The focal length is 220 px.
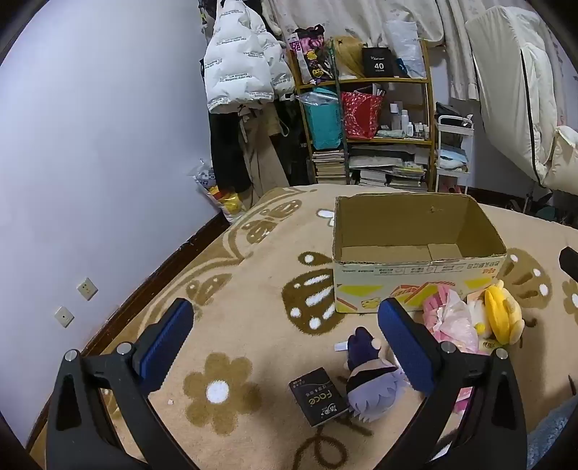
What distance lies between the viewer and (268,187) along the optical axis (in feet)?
4.193

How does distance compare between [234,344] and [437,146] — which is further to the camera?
[437,146]

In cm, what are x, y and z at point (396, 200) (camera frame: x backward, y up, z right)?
(-32.2, 5.7, 17.6)

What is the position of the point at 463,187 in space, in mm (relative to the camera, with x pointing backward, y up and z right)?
(-1102, 319, 1176)

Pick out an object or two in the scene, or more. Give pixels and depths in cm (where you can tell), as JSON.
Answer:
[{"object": "open empty cardboard box", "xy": [415, 289], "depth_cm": 24.1}, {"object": "yellow dog plush", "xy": [502, 315]}, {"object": "patterned beige blanket", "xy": [253, 325], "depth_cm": 31.6}, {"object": "purple-haired doll", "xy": [369, 376], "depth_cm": 18.3}]

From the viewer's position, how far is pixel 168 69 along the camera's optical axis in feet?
2.849

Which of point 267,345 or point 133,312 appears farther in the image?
point 133,312

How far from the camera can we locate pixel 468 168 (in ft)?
2.682

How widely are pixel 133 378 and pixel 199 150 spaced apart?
134.6cm

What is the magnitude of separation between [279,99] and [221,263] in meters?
0.928

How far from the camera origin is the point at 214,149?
107.4 centimetres

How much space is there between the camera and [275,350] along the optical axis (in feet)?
0.913

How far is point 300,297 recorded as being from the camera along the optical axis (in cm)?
33.9

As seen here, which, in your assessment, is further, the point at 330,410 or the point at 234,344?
the point at 234,344

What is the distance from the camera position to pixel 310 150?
1159 millimetres

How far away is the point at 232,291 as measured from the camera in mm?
376

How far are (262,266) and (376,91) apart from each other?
1.011m

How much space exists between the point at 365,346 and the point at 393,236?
21.9cm
